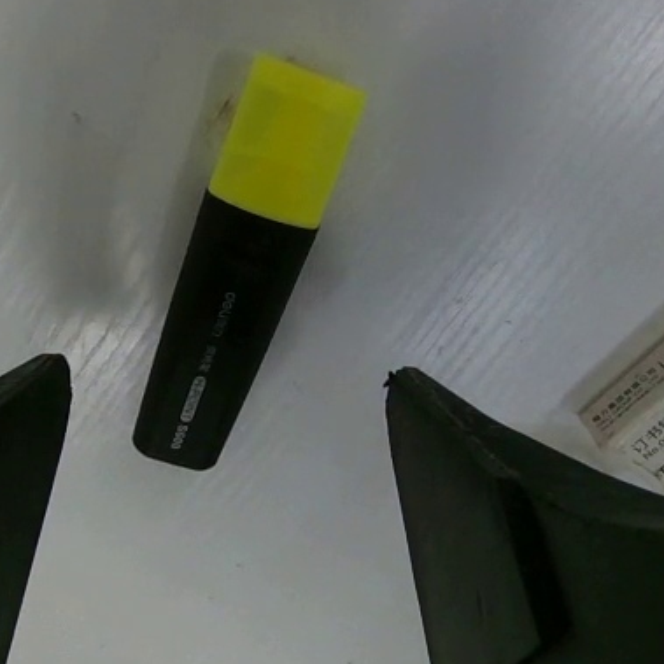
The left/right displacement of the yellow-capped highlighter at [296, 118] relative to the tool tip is 0.015 m to the right.
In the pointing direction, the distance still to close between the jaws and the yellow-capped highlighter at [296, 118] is 0.041 m.
